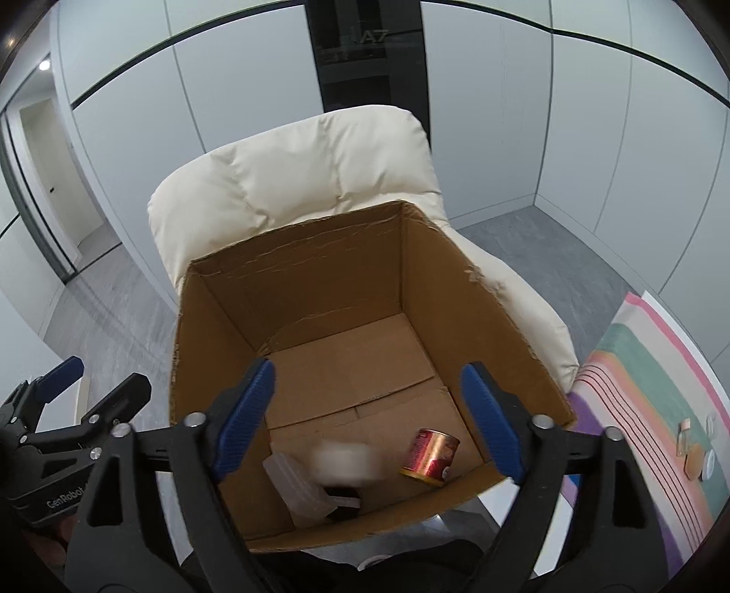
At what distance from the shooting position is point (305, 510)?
0.759 feet

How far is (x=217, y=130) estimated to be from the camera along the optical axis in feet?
2.10

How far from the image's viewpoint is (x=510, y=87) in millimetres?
851

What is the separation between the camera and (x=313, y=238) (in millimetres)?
332

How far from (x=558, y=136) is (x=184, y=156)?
1606 mm

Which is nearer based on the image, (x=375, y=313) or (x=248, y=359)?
(x=248, y=359)

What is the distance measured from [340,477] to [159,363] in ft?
3.61

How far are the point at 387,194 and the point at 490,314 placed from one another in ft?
1.08

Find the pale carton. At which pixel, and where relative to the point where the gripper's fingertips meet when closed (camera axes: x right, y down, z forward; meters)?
[346, 462], offset (-0.027, 0.193, 0.188)

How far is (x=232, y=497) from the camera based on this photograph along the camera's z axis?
0.18 metres

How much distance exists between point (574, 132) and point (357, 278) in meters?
1.35

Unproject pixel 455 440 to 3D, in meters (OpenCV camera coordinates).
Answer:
(0.104, 0.179, 0.282)

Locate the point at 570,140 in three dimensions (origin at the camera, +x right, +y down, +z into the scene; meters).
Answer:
(1.003, -0.716, 0.960)

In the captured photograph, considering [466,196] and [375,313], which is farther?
[466,196]

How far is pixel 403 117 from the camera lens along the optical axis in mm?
438

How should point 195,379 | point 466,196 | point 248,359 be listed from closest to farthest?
1. point 195,379
2. point 248,359
3. point 466,196

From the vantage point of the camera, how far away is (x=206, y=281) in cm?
31.0

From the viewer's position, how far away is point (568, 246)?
1.14 meters
